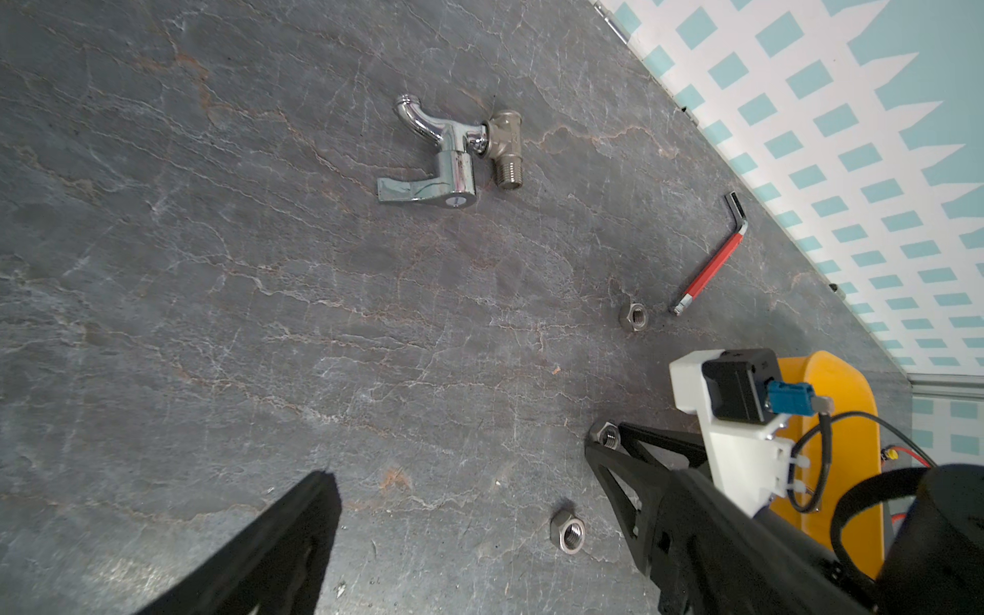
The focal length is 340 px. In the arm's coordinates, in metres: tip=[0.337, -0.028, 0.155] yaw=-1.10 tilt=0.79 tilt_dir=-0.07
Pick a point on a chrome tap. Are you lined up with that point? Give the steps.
Chrome tap: at (459, 139)
Where the gripper would land if it went straight down: (393, 422)
Gap right in the picture ~ 0.033 m
Gap up in the picture ~ 0.181 m
Picture right, in the arm's axes = (cos(yaw), sin(yaw)) = (cos(-1.10), sin(-1.10)) = (0.454, -0.891)
Picture up, in the arm's axes = (-sin(yaw), cos(yaw)) = (0.891, 0.454)
Move = gap right * picture right + gap up * picture up = 0.033 * (0.454, -0.891) + 0.181 * (0.891, 0.454) = (0.176, 0.053) m
Target = tip + move = (0.337, -0.028) + (0.176, 0.053) = (0.513, 0.025) m
Length of the move = sqrt(0.176**2 + 0.053**2) = 0.184 m
Lined up (within 0.02 m)? 0.184 >= 0.02, so no
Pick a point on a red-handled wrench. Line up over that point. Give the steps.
Red-handled wrench: at (736, 238)
Where the gripper would land if it went straight down: (393, 422)
Gap right in the picture ~ 0.384 m
Gap up in the picture ~ 0.172 m
Picture right, in the arm's axes = (cos(yaw), sin(yaw)) = (cos(-1.10), sin(-1.10)) = (0.454, -0.891)
Picture up, in the arm's axes = (-sin(yaw), cos(yaw)) = (0.891, 0.454)
Move = gap right * picture right + gap up * picture up = 0.384 * (0.454, -0.891) + 0.172 * (0.891, 0.454) = (0.328, -0.264) m
Target = tip + move = (0.337, -0.028) + (0.328, -0.264) = (0.665, -0.292) m
Length of the move = sqrt(0.328**2 + (-0.264)**2) = 0.421 m
Already lined up (within 0.02 m)? 0.421 >= 0.02, so no
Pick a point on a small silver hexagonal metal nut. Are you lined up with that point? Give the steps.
Small silver hexagonal metal nut: at (602, 432)
Where the gripper would land if it went straight down: (393, 422)
Gap right in the picture ~ 0.170 m
Gap up in the picture ~ -0.017 m
Picture right, in the arm's axes = (cos(yaw), sin(yaw)) = (cos(-1.10), sin(-1.10)) = (0.454, -0.891)
Picture up, in the arm's axes = (-sin(yaw), cos(yaw)) = (0.891, 0.454)
Move = gap right * picture right + gap up * picture up = 0.170 * (0.454, -0.891) + (-0.017) * (0.891, 0.454) = (0.062, -0.159) m
Target = tip + move = (0.337, -0.028) + (0.062, -0.159) = (0.399, -0.187) m
Length of the move = sqrt(0.062**2 + (-0.159)**2) = 0.171 m
Lined up (within 0.02 m)? 0.171 >= 0.02, so no
